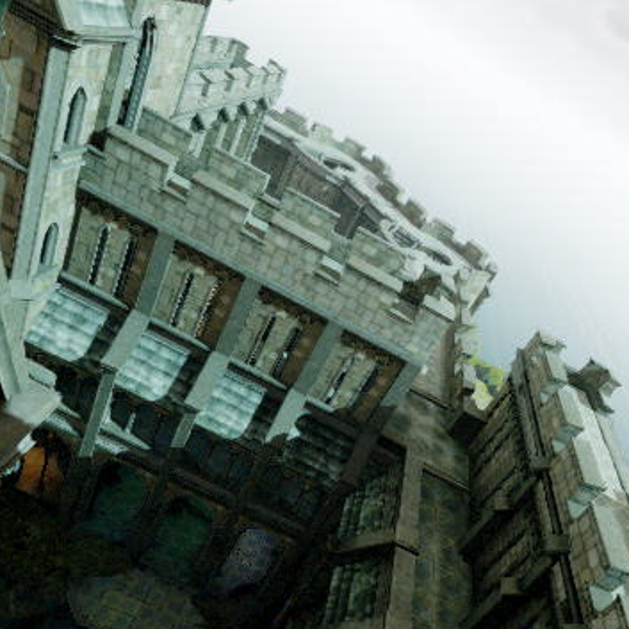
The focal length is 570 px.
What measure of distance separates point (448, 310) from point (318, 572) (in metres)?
10.1

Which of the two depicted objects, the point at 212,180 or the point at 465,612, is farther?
the point at 212,180

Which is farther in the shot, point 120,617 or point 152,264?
point 120,617

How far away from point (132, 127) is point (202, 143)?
925cm

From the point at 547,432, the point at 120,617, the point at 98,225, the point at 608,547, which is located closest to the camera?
the point at 608,547

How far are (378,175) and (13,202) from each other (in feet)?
146

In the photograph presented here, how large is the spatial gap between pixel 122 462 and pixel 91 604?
5.98 meters

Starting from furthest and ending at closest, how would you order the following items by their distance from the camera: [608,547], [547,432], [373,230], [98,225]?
[373,230] → [98,225] → [547,432] → [608,547]

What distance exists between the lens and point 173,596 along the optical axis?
24.5 meters

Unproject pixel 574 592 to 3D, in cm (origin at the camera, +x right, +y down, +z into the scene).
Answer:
(636, 678, 1256)

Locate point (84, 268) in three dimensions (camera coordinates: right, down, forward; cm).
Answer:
(-809, -146, 2181)

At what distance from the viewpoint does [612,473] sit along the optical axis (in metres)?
18.7

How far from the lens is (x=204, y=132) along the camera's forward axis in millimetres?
30834

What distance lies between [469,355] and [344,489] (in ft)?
38.2

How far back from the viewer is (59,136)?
18.1m

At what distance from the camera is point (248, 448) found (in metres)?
21.7

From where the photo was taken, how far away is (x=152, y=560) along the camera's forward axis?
25.4 meters

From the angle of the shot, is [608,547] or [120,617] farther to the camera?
[120,617]

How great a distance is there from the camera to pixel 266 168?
56.8m

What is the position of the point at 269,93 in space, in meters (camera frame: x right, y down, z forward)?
(-2.47, -13.33, 38.14)

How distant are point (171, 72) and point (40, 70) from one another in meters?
7.46

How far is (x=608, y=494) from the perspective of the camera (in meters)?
17.3

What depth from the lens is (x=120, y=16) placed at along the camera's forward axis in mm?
17926
